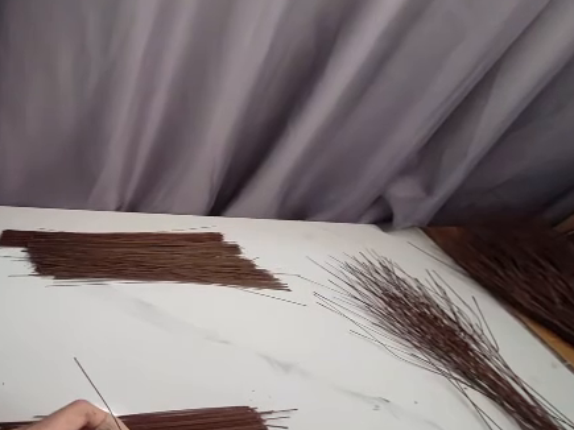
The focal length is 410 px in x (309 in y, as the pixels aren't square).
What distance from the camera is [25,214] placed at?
0.503 meters

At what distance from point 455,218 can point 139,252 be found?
17.77 inches

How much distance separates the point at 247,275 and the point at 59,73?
374 mm

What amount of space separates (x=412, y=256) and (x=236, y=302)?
0.289m

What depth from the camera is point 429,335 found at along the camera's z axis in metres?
0.517

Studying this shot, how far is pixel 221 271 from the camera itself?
20.50 inches

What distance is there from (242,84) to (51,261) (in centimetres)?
34.4

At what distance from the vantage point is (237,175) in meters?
0.628

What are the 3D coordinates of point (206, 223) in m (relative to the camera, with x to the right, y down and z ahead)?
(-0.109, 0.015, 0.617)

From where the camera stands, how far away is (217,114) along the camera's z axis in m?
0.502

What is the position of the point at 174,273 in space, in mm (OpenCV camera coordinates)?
(-126, 94, 493)

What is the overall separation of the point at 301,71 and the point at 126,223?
319mm

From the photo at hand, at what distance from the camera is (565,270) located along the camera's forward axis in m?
0.600

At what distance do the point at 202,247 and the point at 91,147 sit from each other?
0.226 m

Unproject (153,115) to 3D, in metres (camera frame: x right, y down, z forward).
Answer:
(-0.153, -0.166, 0.502)

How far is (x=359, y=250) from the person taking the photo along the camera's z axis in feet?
2.133

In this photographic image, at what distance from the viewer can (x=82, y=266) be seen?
0.447m

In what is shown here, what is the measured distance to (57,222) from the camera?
506 mm
